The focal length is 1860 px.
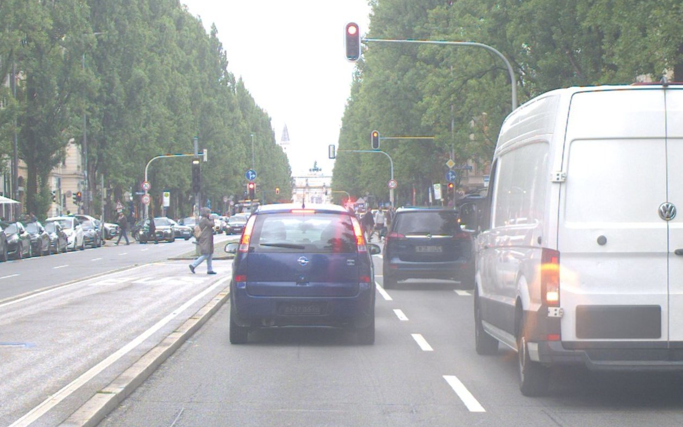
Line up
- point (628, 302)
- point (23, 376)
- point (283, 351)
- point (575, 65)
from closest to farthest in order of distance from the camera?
point (628, 302)
point (23, 376)
point (283, 351)
point (575, 65)

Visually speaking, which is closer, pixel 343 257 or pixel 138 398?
pixel 138 398

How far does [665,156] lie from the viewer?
46.8 feet

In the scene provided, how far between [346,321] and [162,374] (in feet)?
16.8

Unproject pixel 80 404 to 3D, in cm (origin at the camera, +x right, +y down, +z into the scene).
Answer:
(-193, 141, 1377)

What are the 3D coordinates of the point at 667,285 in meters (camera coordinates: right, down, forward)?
(2.49, 0.54, 14.23)

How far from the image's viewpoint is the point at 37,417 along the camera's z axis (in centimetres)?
1283

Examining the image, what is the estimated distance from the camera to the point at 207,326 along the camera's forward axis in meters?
23.0

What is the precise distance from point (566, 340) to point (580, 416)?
1.96 feet

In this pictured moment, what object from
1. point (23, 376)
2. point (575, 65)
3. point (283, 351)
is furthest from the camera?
point (575, 65)

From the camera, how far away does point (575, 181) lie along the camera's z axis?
14.3 meters

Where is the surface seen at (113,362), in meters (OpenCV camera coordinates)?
(-2.15, 1.39, 17.51)

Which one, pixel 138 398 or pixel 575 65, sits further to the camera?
pixel 575 65

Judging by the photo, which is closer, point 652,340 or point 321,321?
point 652,340

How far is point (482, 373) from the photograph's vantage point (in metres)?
17.7

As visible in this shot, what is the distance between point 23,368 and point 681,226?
613 centimetres

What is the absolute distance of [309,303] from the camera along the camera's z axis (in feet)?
68.2

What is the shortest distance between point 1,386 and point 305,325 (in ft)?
22.2

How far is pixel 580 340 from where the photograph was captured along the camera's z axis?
14072 millimetres

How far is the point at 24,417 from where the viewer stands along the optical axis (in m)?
12.9

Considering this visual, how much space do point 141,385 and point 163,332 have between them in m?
6.31

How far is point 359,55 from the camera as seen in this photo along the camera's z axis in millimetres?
47606

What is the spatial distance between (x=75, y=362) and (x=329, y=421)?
4.47m
